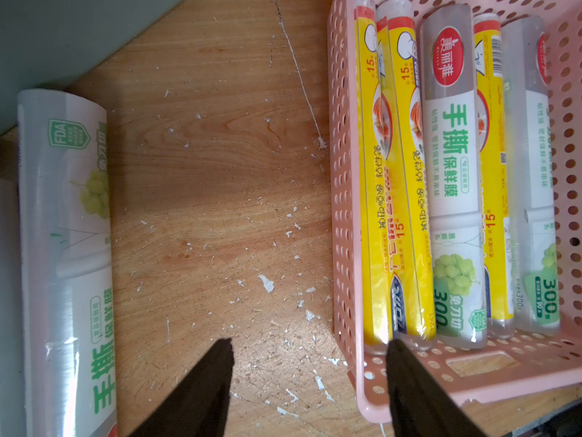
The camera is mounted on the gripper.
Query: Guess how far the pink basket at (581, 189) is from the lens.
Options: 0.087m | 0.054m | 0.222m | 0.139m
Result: 0.222m
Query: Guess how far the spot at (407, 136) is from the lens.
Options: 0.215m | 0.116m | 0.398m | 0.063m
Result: 0.215m
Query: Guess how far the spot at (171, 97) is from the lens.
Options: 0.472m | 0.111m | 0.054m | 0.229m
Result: 0.229m
